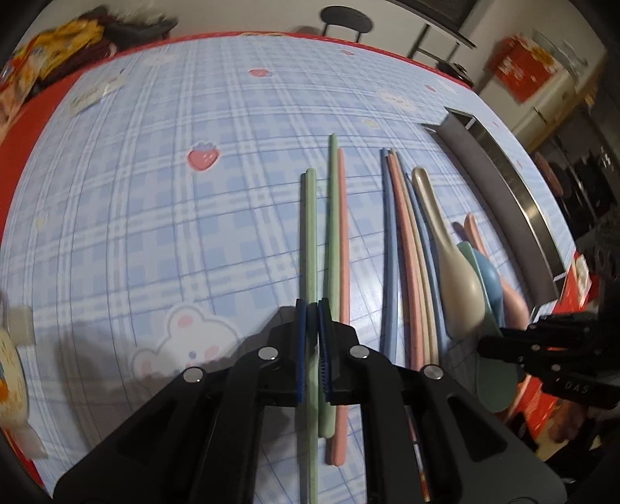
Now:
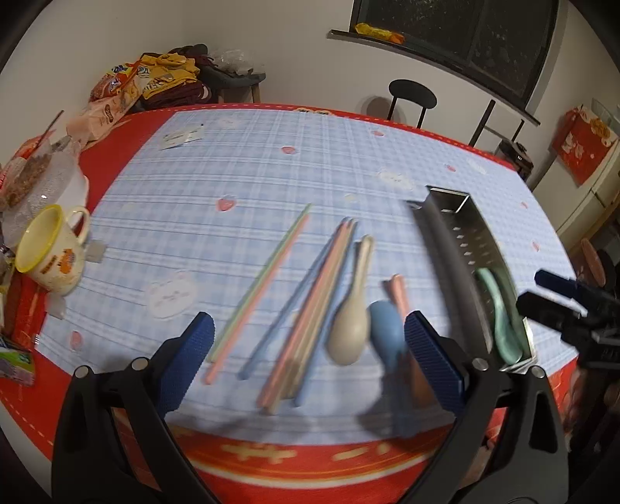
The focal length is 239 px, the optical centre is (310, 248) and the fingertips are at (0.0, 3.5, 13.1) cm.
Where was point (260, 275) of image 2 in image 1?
[328, 262]
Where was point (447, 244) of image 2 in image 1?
[485, 170]
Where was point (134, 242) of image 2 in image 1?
[68, 283]
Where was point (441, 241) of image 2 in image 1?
[475, 167]
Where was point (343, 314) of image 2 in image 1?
[451, 275]
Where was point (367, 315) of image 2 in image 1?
[471, 267]
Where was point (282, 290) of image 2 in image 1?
[368, 275]
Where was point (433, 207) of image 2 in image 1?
[457, 130]
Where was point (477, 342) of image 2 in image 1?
[535, 271]
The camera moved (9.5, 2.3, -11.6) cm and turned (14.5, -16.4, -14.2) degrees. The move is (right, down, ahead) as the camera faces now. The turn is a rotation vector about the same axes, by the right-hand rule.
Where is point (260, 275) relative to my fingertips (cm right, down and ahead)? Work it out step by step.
Match in image 1: (328, 262)
Lens distortion: small
Corrected for the turn = (328, 262) rotated by (-14.5, 16.4, 14.2) degrees = (390, 342)
Parallax in x = 390 - 260 = 130 px
Pixels from centre = 390 - 310 = 80 px
Depth = (focal length * move right - pixels from centre * move ahead) / parallax = (239 * 9.5 - 80 * (-11.6)) / 130 = (2270.5 - (-928)) / 130 = 3198.5 / 130 = 24.6 cm
Right of the camera = (x - centre x) * depth / focal length = (260 - 310) * 24.6 / 239 = -5.1 cm
Down from the camera = (y - centre y) * depth / focal length = (275 - 248) * 24.6 / 239 = 2.8 cm
From the fingertips = (right, down, depth) - fingertips = (-5.1, 2.8, 24.6) - (0.0, 3.5, 13.1) = (-5.1, -0.7, 11.5) cm
Between the fingers? no
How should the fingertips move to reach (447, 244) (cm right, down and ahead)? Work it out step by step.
Match in image 1: (485, 170)
Lens distortion: too large to triangulate
Depth: about 27.6 cm
Right of the camera: about 17.9 cm
Down from the camera: about -0.6 cm
From the fingertips = (right, down, depth) - fingertips = (17.9, -0.6, 27.6) - (0.0, 3.5, 13.1) = (17.9, -4.1, 14.5) cm
Between the fingers? no
